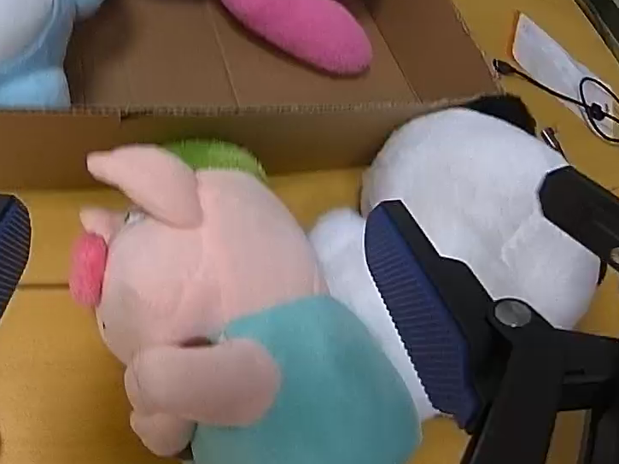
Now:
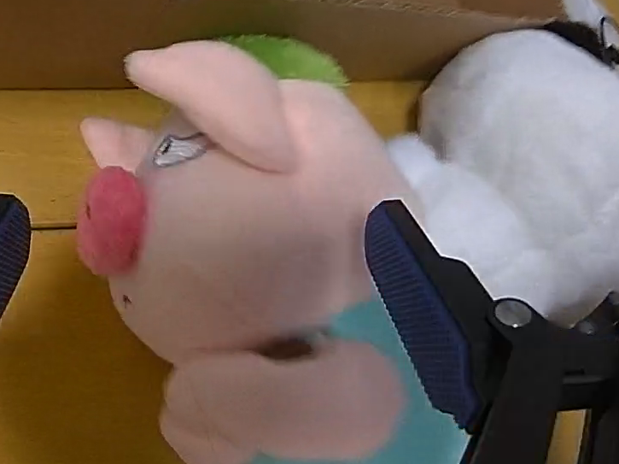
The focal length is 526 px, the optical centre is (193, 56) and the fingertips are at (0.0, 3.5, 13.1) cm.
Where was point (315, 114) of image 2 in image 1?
[222, 191]
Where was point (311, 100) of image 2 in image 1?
[221, 181]
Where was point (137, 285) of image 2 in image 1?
[106, 312]
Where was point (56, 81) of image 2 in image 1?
[60, 183]
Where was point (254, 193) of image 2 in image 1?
[180, 244]
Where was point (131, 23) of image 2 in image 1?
[103, 139]
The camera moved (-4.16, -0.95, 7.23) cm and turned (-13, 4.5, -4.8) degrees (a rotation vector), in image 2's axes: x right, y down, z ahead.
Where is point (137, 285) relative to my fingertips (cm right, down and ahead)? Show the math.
Same point in image 1: (106, 312)
Lens distortion: too large to triangulate
Depth ~ 11.8 cm
Right of the camera ~ -1.3 cm
Down from the camera ~ 5.5 cm
From the fingertips = (right, down, depth) - fingertips = (-1.3, 5.5, 11.8) - (0.0, 3.5, 13.1) = (-1.3, 2.0, -1.3) cm
Between the fingers? maybe
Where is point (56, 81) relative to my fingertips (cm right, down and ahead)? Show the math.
Same point in image 1: (60, 183)
Lens distortion: too large to triangulate
Depth ~ 18.7 cm
Right of the camera = (x - centre x) * depth / focal length = (56 - 193) * 18.7 / 526 = -4.9 cm
Down from the camera = (y - centre y) * depth / focal length = (81 - 56) * 18.7 / 526 = 0.9 cm
From the fingertips = (right, down, depth) - fingertips = (-4.9, 0.9, 18.7) - (0.0, 3.5, 13.1) = (-4.9, -2.6, 5.6) cm
Between the fingers? no
